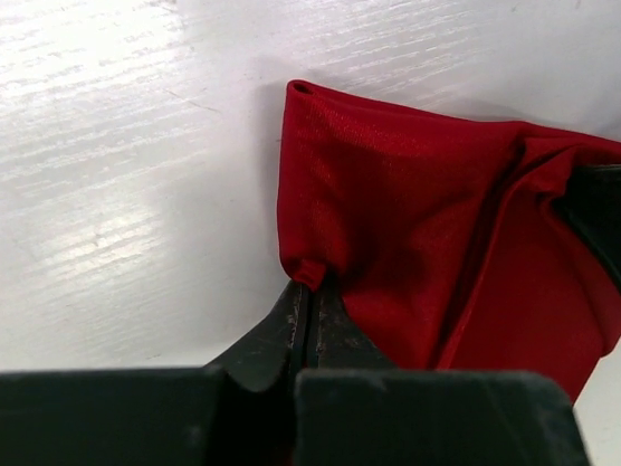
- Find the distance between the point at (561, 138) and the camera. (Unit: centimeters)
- 13.6 centimeters
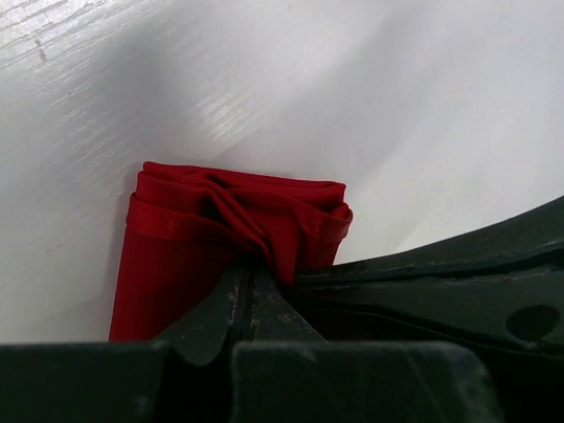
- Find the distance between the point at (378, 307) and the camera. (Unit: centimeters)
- 10.0 centimeters
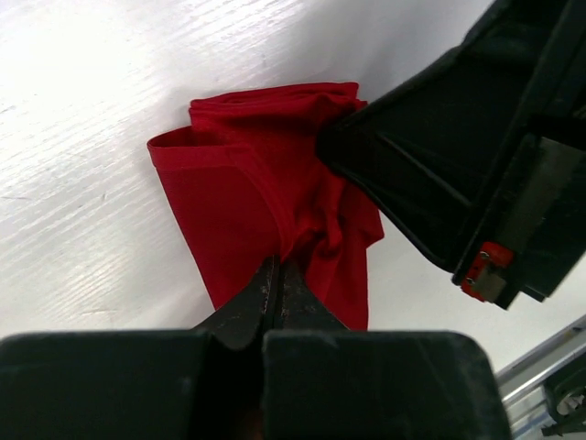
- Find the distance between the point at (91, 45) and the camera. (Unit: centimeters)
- 12.8 centimeters
